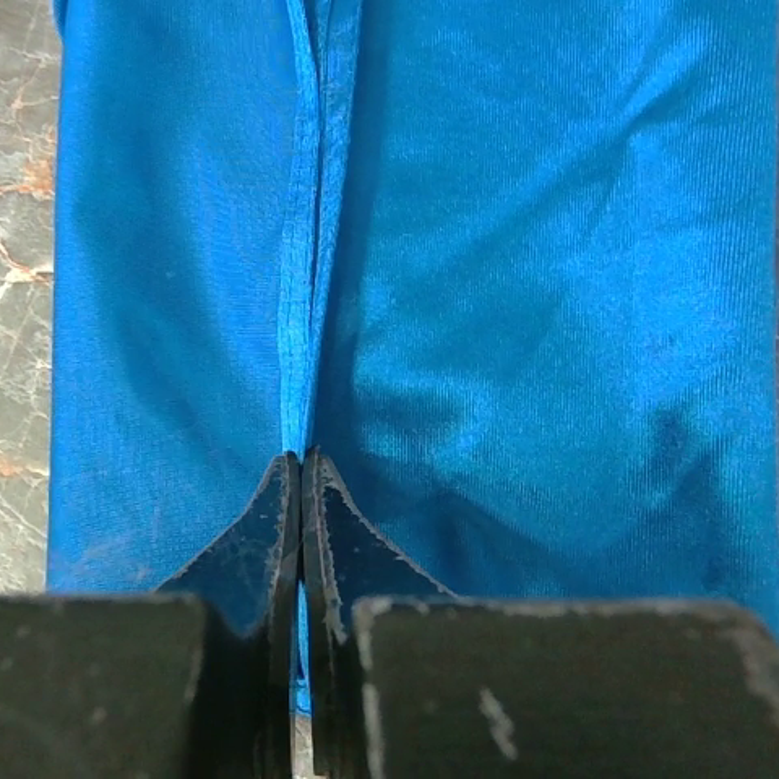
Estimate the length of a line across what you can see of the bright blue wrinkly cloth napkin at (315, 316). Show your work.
Physical span ≈ 15.7 cm
Edge pixels: (55, 316), (774, 316)
Span in the image = 774 − 55 = 719 px
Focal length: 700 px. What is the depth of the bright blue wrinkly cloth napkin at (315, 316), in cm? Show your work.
Distance = focal length × physical span ÷ span in the image = 700 × 15.7 ÷ 719 = 15.3 cm
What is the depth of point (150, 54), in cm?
17.1
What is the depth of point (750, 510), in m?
0.129
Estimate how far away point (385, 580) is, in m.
0.082
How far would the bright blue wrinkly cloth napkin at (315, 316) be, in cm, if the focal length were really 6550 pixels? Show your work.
Distance = focal length × physical span ÷ span in the image = 6550 × 15.7 ÷ 719 = 143.0 cm
